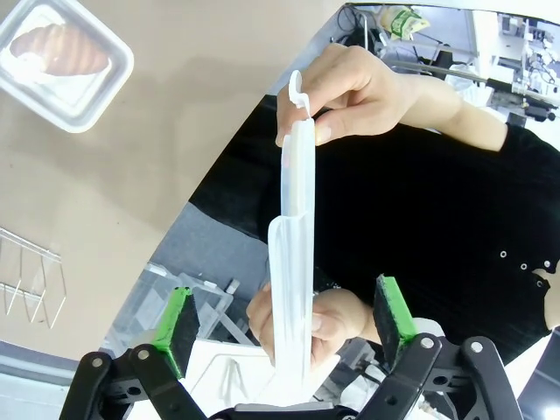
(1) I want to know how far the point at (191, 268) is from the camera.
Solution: The depth is 71.7 inches.
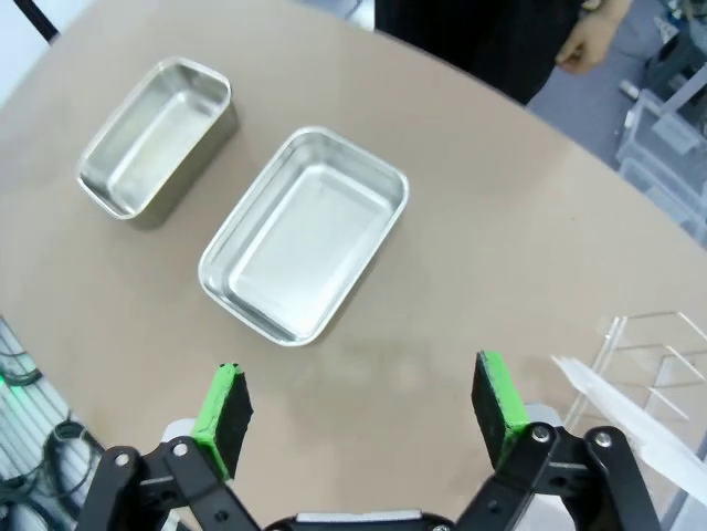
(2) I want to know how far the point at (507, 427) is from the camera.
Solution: The depth is 3.8 inches.
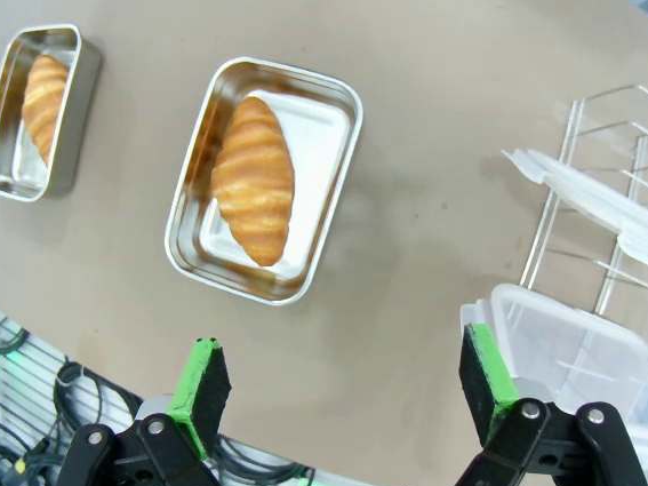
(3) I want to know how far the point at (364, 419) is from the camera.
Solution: The depth is 15.1 inches.
